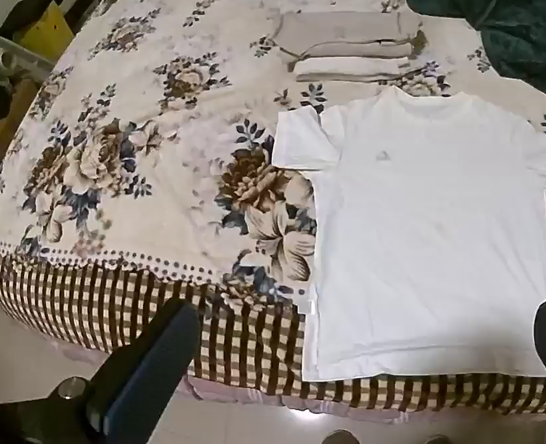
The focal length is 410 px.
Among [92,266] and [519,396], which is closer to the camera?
[519,396]

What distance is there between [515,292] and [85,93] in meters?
1.190

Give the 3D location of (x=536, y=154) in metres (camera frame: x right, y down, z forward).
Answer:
(0.565, -0.139, 0.744)

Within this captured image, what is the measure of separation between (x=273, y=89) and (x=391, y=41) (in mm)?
297

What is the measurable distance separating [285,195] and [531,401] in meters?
0.613

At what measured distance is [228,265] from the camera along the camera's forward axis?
2.549 feet

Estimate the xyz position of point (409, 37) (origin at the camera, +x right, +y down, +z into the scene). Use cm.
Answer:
(30.3, -42.5, 83.3)

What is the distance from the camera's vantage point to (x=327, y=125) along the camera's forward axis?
87.1 cm

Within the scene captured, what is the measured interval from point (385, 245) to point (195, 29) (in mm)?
827

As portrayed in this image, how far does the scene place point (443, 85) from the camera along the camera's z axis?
0.867 metres

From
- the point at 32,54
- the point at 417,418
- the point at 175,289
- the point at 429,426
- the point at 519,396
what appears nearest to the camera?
the point at 519,396

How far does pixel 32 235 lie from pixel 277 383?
0.681 meters

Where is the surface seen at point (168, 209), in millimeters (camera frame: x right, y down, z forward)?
(-223, -24, 852)

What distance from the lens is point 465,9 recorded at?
906mm

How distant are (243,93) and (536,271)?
0.755 m

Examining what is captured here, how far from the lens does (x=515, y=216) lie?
699 mm

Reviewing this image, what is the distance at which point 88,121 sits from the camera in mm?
1010

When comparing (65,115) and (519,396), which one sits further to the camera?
(65,115)

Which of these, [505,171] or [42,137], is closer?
[505,171]

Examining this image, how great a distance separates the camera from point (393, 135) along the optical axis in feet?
2.740

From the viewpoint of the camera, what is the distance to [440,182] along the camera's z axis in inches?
30.13

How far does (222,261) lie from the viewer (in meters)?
0.782

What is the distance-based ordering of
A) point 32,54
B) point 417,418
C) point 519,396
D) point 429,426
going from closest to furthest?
point 519,396
point 417,418
point 429,426
point 32,54
